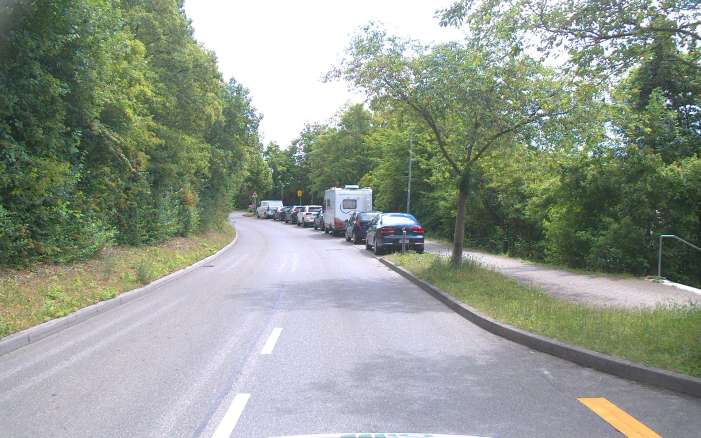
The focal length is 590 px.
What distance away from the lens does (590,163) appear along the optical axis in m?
16.4

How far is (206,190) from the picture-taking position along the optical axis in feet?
96.5

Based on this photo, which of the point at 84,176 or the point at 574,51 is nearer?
the point at 574,51

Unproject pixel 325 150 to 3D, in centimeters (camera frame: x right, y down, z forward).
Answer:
(-326, -654, 6192)

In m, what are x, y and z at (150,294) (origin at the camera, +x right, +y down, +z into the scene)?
(-3.93, 1.44, 11.27)

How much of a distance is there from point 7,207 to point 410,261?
412 inches

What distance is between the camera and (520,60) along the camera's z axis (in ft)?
22.8

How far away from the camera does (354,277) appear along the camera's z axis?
14.4m

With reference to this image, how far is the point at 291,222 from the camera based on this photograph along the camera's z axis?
180 ft

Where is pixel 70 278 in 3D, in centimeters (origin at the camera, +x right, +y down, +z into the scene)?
(-529, 111, 1093)

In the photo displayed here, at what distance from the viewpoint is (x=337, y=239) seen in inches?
1268

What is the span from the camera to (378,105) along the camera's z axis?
14135mm

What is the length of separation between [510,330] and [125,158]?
9628mm

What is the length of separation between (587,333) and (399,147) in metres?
31.3

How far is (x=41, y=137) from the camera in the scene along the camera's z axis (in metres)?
10.5

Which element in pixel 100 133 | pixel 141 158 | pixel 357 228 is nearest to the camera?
pixel 100 133

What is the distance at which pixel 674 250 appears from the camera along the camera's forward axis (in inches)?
550

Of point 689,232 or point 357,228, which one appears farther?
point 357,228

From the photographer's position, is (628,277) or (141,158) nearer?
(628,277)

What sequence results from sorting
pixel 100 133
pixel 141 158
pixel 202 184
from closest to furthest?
pixel 100 133 < pixel 141 158 < pixel 202 184

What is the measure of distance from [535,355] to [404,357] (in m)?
1.45

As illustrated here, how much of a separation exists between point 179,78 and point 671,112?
13.8m

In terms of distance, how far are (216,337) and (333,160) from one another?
53.4 metres
